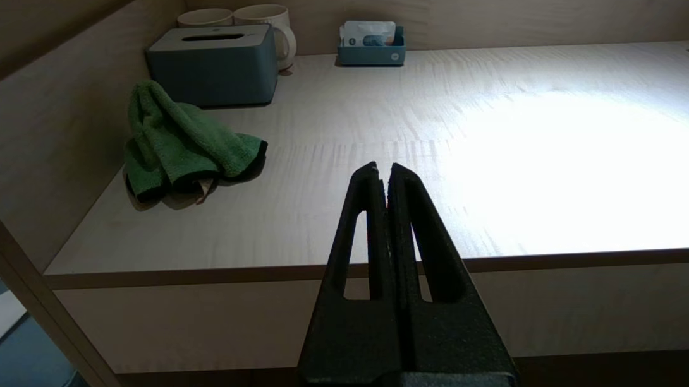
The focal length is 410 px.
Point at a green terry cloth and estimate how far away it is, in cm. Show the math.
Pixel: (184, 150)
Edge pixels: (159, 198), (205, 113)
Span in the image = sqrt((205 - 159)^2 + (198 - 113)^2) = 97 px
Physical span ≈ 10.5 cm
Depth = focal length * physical span / span in the image = 410 * 10.5 / 97 = 44.4 cm
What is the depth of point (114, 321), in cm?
40.0
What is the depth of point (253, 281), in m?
0.370
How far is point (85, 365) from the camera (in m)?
0.449
